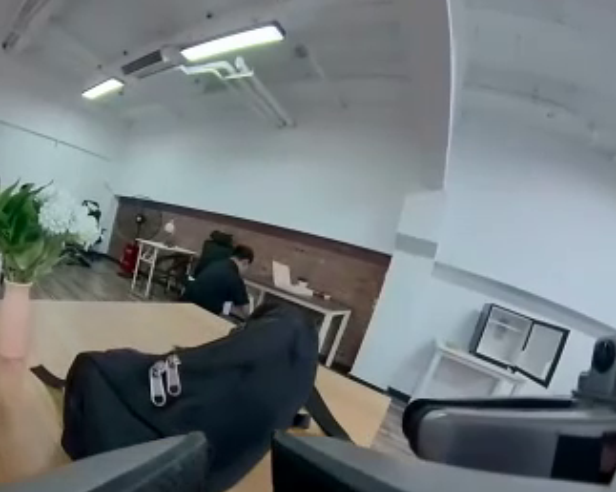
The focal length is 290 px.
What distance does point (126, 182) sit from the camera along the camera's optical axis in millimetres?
4860

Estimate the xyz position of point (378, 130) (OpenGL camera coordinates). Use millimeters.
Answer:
(836, 1330, -3381)

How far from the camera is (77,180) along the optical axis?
4380mm

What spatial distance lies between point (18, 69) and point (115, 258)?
397.1 cm

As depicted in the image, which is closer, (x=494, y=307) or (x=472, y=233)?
(x=494, y=307)

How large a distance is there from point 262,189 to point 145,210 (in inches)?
93.95

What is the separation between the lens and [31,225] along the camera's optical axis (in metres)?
0.29

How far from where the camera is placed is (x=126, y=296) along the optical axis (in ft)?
10.13

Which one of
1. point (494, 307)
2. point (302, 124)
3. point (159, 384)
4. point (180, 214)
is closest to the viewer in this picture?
point (159, 384)

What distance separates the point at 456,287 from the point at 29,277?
3.15 meters

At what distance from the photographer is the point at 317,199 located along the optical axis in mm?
3499

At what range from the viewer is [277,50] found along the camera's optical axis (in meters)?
2.91

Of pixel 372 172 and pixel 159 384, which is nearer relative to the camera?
pixel 159 384

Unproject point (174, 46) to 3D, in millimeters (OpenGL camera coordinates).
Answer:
(-1300, 2240, -2679)

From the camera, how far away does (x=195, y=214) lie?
4.18 meters

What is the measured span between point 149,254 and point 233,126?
7.357ft

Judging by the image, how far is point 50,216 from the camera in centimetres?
29.3

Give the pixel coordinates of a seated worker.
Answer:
[220, 273]
